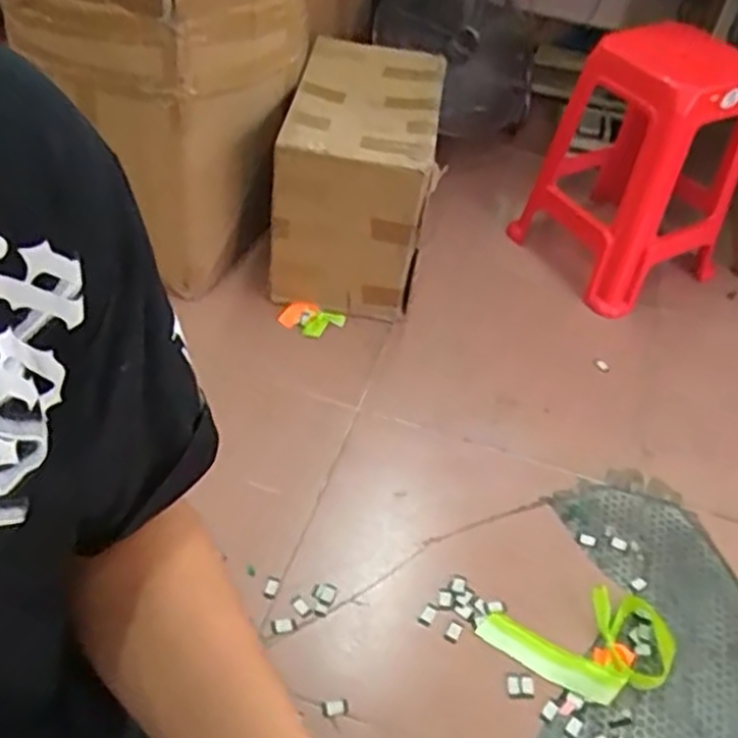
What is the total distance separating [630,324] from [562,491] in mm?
553

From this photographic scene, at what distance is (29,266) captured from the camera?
0.263m

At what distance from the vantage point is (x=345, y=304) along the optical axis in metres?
1.742

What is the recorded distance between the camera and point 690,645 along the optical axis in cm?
129.9

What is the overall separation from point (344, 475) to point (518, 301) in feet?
2.277

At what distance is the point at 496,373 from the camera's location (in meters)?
1.664

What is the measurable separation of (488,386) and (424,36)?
1.102 metres

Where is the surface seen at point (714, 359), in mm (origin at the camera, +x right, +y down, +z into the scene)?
(792, -22, 1768)

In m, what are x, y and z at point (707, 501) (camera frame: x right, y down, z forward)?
(0.659, 0.257, 1.499)

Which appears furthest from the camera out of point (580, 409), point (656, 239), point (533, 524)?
point (656, 239)

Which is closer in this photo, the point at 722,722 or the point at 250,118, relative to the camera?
the point at 722,722

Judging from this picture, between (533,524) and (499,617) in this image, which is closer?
(499,617)

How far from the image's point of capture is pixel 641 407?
1.640m

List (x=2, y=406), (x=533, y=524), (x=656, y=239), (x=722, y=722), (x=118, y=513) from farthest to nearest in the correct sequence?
(x=656, y=239)
(x=533, y=524)
(x=722, y=722)
(x=118, y=513)
(x=2, y=406)

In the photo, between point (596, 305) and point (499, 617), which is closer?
point (499, 617)

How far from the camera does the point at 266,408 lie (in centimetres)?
158.5

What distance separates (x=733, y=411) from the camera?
1673 mm

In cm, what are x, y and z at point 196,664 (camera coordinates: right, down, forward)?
(-8.9, 15.2, 39.7)

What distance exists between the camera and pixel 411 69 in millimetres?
1785

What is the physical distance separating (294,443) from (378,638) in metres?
0.411

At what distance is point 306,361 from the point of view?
169.5cm

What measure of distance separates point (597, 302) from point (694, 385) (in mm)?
332

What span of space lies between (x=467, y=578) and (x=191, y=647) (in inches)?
38.86
